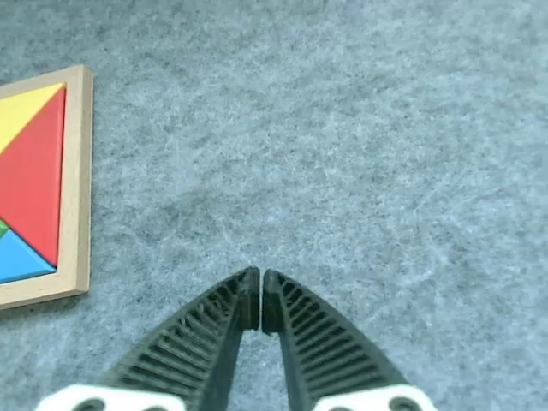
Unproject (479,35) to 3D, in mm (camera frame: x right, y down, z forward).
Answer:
(89, -77, 176)

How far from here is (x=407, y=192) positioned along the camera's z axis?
0.16 metres

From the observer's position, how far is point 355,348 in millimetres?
89

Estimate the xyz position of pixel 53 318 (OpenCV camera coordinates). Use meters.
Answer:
(-0.099, 0.048, 0.166)

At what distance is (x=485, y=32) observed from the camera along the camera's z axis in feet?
0.58

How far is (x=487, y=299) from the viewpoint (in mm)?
139

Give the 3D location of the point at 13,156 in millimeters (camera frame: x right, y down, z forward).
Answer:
(-132, -24, 189)

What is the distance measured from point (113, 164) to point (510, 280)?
17.8 cm

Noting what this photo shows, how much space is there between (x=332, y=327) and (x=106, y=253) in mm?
119

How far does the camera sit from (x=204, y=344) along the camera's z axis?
3.62 inches

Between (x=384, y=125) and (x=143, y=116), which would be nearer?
(x=384, y=125)

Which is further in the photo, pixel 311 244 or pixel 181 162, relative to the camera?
pixel 181 162

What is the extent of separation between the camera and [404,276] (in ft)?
0.48

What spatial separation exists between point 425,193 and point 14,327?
0.18 m

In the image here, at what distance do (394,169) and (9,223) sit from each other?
0.17m

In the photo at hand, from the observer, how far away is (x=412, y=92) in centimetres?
17.2

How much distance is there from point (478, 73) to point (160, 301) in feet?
0.55

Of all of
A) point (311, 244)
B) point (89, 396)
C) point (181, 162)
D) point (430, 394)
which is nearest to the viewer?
point (89, 396)

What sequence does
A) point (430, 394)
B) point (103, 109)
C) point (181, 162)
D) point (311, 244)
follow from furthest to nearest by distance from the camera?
point (103, 109), point (181, 162), point (311, 244), point (430, 394)

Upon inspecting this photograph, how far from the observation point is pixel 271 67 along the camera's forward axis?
191 mm

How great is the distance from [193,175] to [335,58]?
8.7 cm

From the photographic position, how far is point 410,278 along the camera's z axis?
14.6 centimetres

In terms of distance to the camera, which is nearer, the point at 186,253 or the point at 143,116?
the point at 186,253
